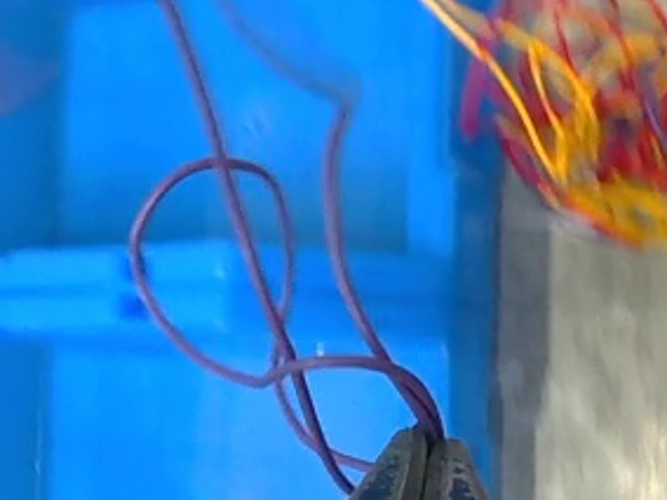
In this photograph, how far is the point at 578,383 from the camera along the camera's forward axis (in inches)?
11.70

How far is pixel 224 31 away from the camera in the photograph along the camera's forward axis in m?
0.396

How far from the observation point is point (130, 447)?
39.5 centimetres

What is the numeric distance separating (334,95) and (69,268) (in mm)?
137

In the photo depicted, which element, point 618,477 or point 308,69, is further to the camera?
point 308,69

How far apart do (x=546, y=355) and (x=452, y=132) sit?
0.084m

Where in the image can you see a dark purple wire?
(290, 374)

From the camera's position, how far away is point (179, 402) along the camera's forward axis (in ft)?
1.261

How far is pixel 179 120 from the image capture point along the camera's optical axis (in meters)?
0.404

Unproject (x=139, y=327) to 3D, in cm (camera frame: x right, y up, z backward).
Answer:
(-5.1, -2.1, -25.7)

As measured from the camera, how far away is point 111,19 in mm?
430

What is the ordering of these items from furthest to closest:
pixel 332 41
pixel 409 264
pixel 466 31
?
pixel 332 41 → pixel 466 31 → pixel 409 264

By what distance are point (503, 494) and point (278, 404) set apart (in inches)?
3.81

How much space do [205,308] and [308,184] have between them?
132 millimetres

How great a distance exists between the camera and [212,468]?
1.216 feet

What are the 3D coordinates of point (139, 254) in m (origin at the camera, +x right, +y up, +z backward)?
(-0.050, -0.002, -0.254)

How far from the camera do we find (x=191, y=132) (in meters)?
0.399

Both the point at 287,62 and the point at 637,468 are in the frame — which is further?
the point at 287,62
